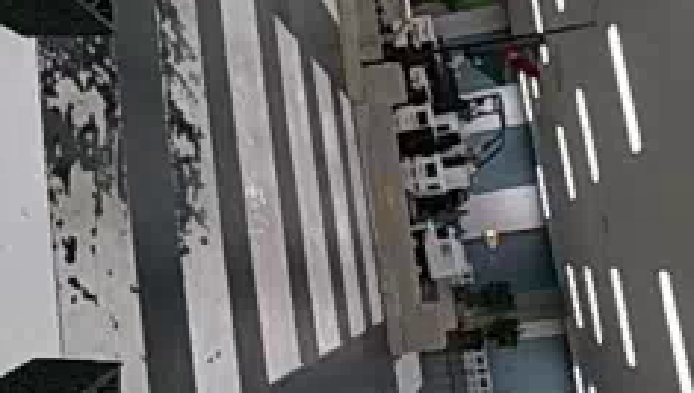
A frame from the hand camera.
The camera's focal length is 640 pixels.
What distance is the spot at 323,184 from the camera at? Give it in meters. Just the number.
4.873
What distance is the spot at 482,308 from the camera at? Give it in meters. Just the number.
14.671
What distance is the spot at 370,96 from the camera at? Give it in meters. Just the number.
6.924
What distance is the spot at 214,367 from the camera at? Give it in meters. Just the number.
2.548
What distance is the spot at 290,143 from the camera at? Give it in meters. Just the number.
4.143
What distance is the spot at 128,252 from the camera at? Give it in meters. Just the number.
2.074
